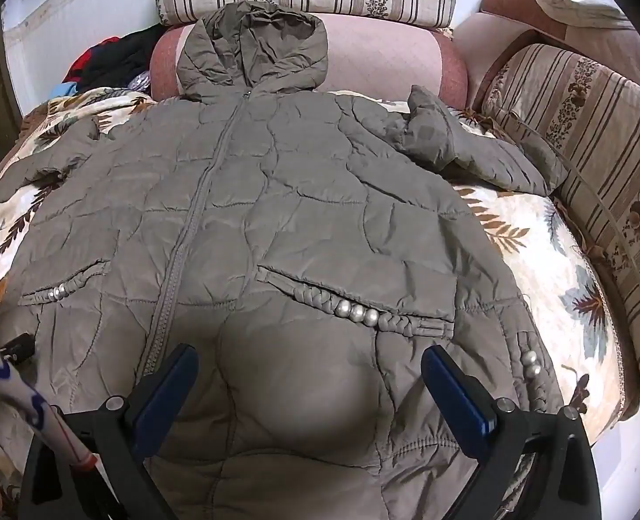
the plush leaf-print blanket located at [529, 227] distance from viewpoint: 295 mm
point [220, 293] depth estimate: 164 mm
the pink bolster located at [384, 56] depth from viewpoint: 468 mm
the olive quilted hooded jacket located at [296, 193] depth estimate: 232 mm
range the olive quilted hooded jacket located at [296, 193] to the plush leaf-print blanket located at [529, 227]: 324 mm
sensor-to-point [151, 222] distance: 200 mm
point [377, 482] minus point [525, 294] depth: -108 mm
